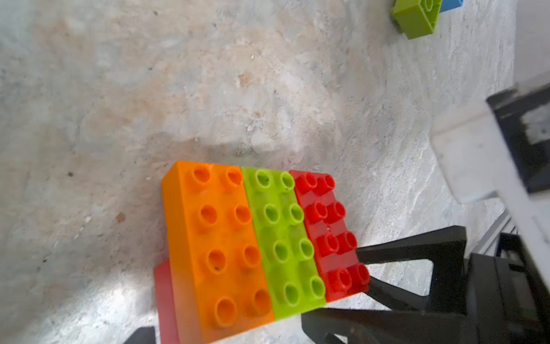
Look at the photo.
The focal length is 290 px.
Can you estimate how far the point at (439, 215) is from the point at (466, 331)?
[A] 22.9 centimeters [B] 11.5 centimeters
A
Give me the depth of the point at (100, 320).
[A] 51.2 centimeters [B] 23.3 centimeters [C] 112.3 centimeters [D] 10.6 centimeters
D
how far is it the point at (513, 146) to the point at (43, 239)
[A] 10.4 centimeters [B] 16.3 centimeters
B
Let me check the distance from the point at (34, 273) to the point at (100, 320).
[A] 6.4 centimeters [B] 3.0 centimeters
B
